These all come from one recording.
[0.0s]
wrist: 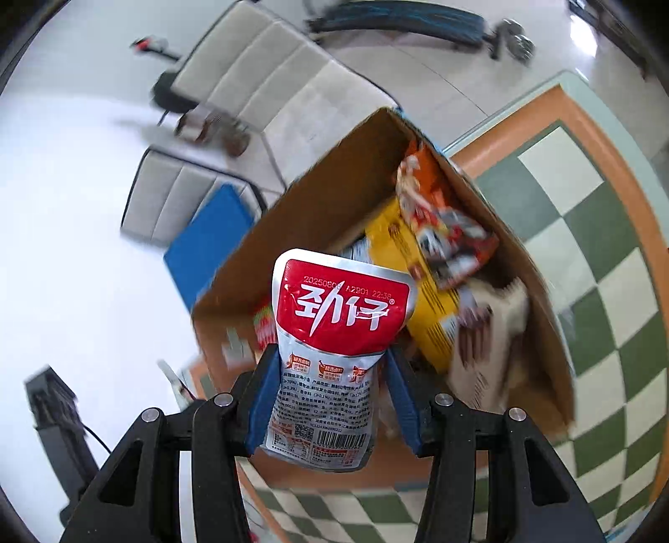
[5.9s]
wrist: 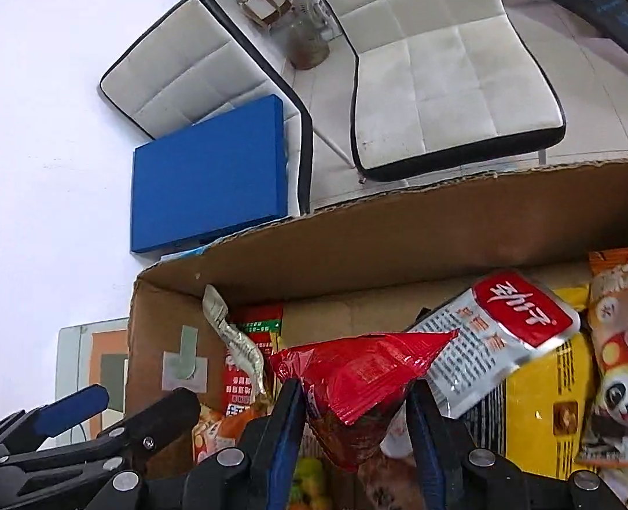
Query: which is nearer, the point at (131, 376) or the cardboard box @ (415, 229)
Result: cardboard box @ (415, 229)
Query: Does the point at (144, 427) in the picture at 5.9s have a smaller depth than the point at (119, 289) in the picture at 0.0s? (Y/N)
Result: Y
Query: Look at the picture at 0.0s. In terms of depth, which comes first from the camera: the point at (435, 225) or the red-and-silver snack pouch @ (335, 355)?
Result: red-and-silver snack pouch @ (335, 355)
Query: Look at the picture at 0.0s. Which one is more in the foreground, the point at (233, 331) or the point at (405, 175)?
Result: point at (405, 175)
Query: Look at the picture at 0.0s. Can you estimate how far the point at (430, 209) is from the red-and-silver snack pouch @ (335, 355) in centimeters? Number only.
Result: 11.3
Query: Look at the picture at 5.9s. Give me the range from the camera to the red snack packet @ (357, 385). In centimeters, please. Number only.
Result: 9.3
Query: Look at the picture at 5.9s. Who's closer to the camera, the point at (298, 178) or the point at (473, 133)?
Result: point at (473, 133)
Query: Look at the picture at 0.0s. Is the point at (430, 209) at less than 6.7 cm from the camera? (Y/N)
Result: N
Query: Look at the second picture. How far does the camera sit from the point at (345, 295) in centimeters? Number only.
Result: 24.9
